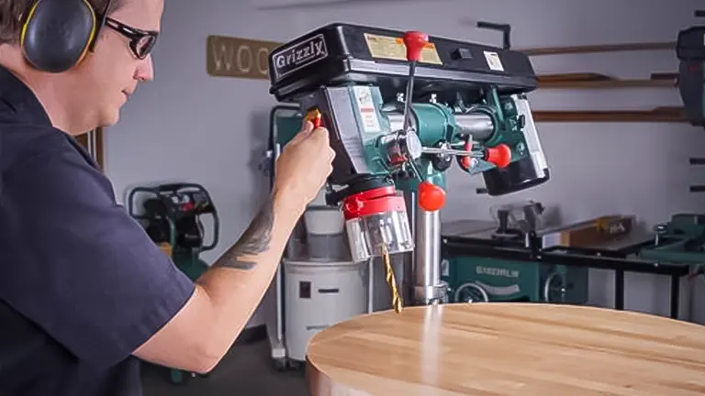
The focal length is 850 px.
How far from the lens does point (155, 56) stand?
15.6 feet

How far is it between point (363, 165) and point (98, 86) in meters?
0.41

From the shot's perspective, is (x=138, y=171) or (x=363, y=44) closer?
(x=363, y=44)

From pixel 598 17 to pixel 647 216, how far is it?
1.05m

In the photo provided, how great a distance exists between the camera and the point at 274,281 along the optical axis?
497cm

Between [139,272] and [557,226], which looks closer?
[139,272]

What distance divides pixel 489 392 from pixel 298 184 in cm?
39

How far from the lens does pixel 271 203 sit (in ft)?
3.94

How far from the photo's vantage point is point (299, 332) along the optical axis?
15.0ft

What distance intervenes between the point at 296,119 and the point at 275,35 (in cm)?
91

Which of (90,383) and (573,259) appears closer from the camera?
(90,383)

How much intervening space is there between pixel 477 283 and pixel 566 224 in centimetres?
77

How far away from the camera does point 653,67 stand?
4.25 metres

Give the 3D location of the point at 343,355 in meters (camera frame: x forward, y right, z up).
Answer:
(1.34, -0.01, -0.25)

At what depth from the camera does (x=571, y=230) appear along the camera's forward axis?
3.82 meters

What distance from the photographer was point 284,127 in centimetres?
479

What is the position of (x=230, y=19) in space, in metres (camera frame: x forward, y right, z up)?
(5.10, -0.73, 1.07)

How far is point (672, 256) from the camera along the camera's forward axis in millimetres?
3357

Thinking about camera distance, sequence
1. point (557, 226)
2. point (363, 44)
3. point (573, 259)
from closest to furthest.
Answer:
1. point (363, 44)
2. point (573, 259)
3. point (557, 226)

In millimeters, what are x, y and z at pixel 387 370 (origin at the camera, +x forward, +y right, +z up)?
(1259, 52, -256)

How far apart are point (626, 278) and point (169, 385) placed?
94.9 inches

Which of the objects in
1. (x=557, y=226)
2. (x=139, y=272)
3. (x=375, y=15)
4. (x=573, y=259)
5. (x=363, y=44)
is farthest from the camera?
(x=375, y=15)

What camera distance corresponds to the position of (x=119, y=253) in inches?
38.1
